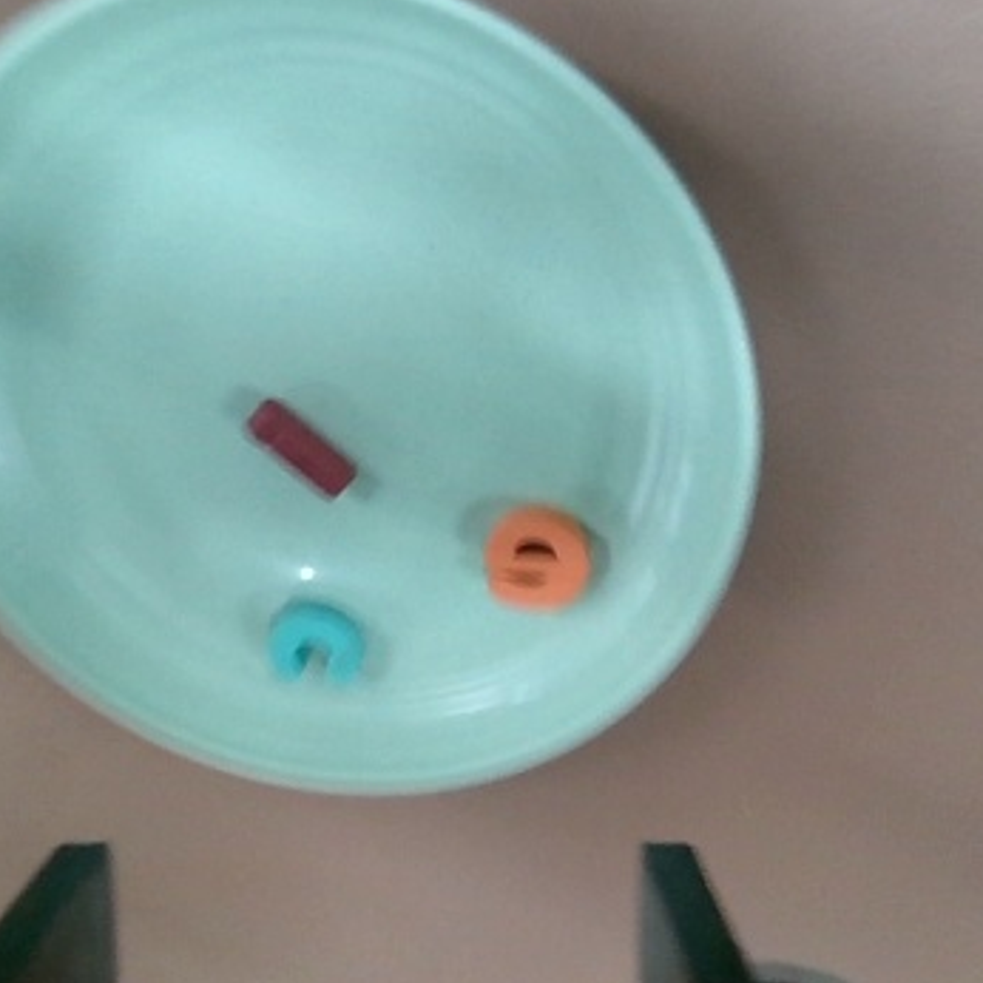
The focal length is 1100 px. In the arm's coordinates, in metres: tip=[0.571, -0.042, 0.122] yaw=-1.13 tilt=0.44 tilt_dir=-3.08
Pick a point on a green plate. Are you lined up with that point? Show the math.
Green plate: at (225, 183)
Going straight down, the gripper lands at: (485, 487)
Error right in the image ≈ -0.059 m
Error up in the image ≈ 0.072 m
Image right, in the arm's axes = (cos(yaw), sin(yaw)) = (cos(-1.13), sin(-1.13)) = (0.427, -0.904)
Image up, in the arm's axes = (-sin(yaw), cos(yaw)) = (0.904, 0.427)
Move = error right × image right + error up × image up = -0.059 × (0.427, -0.904) + 0.072 × (0.904, 0.427) = (0.040, 0.084) m
Goal = tip + move = (0.571, -0.042) + (0.040, 0.084) = (0.611, 0.042) m
Length of the move = √(0.040² + 0.084²) = 0.093 m
Lined up (within 0.02 m)? 0.093 ≥ 0.02, so no
